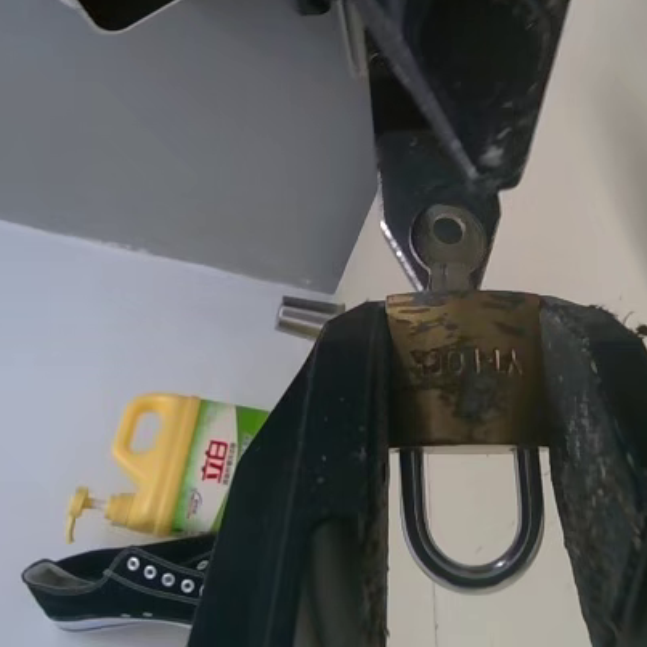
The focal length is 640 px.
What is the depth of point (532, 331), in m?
0.089
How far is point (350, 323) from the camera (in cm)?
8.6
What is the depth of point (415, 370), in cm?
8.7
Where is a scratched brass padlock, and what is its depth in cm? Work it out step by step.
Pixel: (467, 389)
Edges: (464, 293), (468, 443)
Size in pixels = √((468 − 464)² + (443 − 293)²) = 150 px
Real size ≈ 2.1 cm
Depth = focal length × real size / size in pixels = 640 × 2.1 / 150 = 9.0 cm
